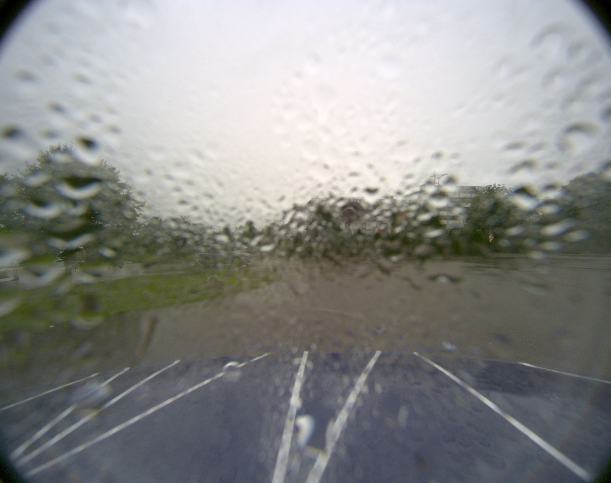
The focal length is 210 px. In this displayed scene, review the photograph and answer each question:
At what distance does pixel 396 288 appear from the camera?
7.83 metres

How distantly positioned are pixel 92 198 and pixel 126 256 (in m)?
2.37

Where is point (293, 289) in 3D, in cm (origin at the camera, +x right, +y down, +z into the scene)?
(-51, 169, 802)

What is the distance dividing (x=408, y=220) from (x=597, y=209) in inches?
1064

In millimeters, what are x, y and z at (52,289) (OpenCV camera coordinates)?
(-13223, 2365, 11181)

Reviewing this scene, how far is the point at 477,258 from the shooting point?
2295 centimetres

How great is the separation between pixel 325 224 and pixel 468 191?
6533cm

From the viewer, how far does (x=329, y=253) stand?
26.0 m

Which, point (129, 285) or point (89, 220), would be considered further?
point (129, 285)

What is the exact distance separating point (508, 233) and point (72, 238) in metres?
40.0

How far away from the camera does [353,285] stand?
8.63 meters

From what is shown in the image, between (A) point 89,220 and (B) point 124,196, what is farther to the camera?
(B) point 124,196

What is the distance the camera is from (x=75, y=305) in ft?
18.9

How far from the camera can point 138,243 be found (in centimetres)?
1030

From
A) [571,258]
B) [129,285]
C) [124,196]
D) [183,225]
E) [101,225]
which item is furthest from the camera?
[183,225]

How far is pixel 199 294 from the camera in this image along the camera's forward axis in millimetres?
6942

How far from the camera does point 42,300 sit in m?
8.69

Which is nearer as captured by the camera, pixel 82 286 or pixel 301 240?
pixel 82 286

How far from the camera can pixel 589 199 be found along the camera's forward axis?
1208 inches

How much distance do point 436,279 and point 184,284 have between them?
39.3ft

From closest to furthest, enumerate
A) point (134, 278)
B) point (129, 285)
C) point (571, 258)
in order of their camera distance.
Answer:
1. point (129, 285)
2. point (134, 278)
3. point (571, 258)

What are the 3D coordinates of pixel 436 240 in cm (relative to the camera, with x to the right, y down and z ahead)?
(1428, -35, 2364)

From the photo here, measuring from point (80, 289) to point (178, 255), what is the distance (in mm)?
22432
